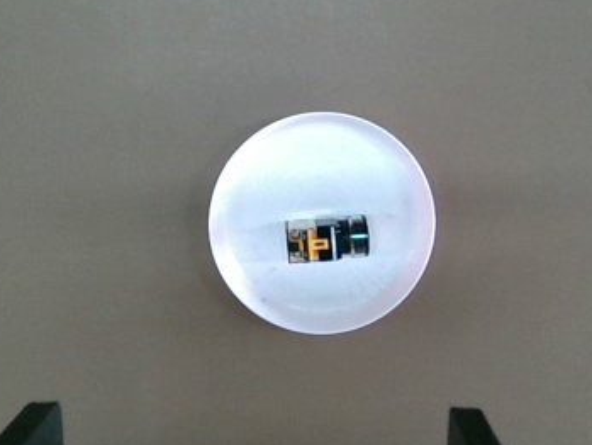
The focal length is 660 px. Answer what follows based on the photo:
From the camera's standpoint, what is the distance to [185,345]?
57.5cm

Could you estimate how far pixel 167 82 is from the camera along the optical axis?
0.531 m

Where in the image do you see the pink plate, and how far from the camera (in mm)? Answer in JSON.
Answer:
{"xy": [265, 282], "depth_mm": 563}

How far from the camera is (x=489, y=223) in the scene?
0.555 m

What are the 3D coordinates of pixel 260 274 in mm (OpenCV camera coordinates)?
(-30, 43, 561)

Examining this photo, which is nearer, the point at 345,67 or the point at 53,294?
the point at 345,67

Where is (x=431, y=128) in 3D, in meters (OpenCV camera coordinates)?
(0.113, -0.079, 0.540)

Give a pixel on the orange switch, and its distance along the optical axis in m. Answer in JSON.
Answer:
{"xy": [328, 238], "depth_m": 0.523}

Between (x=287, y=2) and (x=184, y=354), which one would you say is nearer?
(x=287, y=2)

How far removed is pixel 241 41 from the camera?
52.5 centimetres

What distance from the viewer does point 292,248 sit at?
0.525 m

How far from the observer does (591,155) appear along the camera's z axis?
544mm

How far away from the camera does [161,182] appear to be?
0.548m

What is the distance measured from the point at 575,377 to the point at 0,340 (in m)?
0.502

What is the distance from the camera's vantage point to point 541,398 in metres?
0.585

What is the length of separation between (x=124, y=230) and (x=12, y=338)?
0.138 metres

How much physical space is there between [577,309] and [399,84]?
25.0 cm

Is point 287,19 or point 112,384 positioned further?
point 112,384

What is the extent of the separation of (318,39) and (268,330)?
24.8 cm
